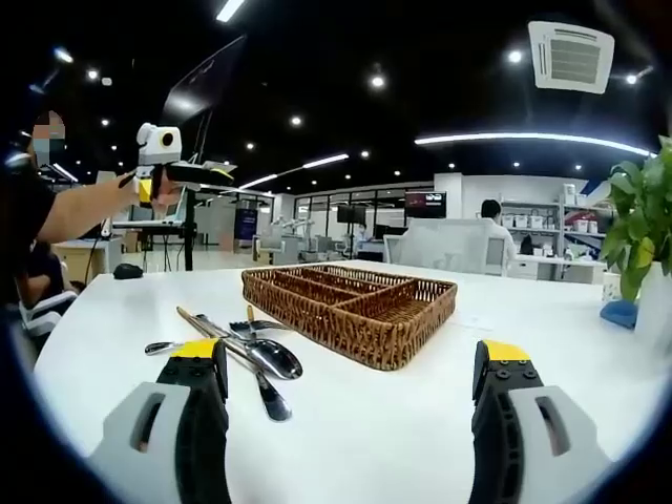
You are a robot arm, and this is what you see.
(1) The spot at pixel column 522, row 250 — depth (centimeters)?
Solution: Depth: 372.9 centimeters.
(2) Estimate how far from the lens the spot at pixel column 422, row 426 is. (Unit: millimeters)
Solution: Depth: 121 millimeters.
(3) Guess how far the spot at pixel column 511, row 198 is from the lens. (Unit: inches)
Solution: About 155.1 inches.
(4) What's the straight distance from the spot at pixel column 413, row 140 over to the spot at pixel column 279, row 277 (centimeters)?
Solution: About 411.7 centimeters, straight-line.
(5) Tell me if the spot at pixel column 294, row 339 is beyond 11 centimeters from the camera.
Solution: Yep
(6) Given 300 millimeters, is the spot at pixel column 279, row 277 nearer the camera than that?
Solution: Nope
